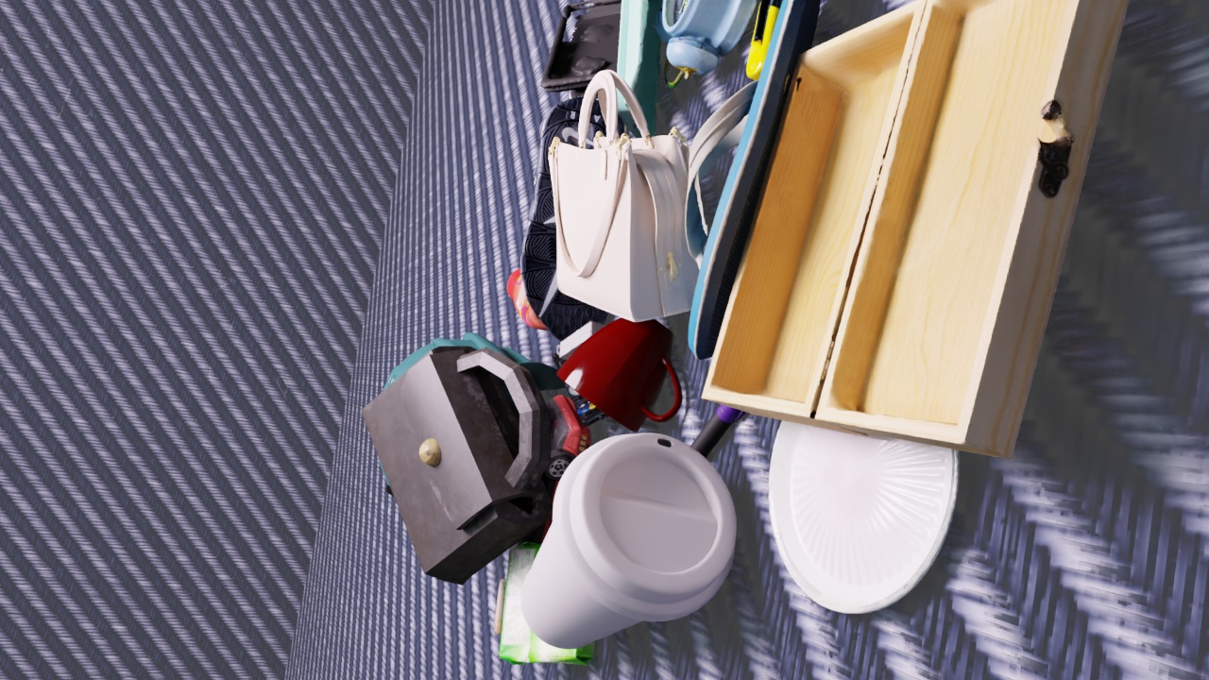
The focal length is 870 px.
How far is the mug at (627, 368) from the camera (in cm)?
74.5
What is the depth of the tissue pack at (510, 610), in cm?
80.0
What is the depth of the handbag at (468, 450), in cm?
81.6
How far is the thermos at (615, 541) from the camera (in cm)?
66.3
